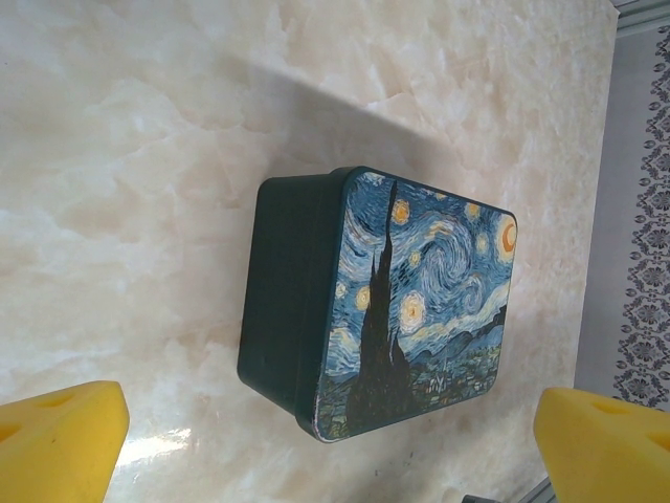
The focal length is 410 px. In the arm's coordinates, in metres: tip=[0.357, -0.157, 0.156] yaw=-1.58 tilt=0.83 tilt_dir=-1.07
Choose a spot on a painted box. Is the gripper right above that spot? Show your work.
Painted box: at (380, 271)
Where the gripper would land: (128, 306)
Offset right in the picture: about 0.092 m
Offset up in the picture: about 0.017 m
Picture right, in the arm's axes = (cos(yaw), sin(yaw)) = (cos(-1.58), sin(-1.58)) = (-0.009, -1.000)
Picture up, in the arm's axes = (-sin(yaw), cos(yaw)) = (1.000, -0.009)
Move = offset right * picture right + offset up * picture up = 0.092 * (-0.009, -1.000) + 0.017 * (1.000, -0.009) = (0.016, -0.092) m
Goal = tip + move = (0.357, -0.157) + (0.016, -0.092) = (0.373, -0.249) m
Distance to move = sqrt(0.016^2 + (-0.092)^2) = 0.093 m
Lined up (within 0.02 m)? 0.093 >= 0.02, so no
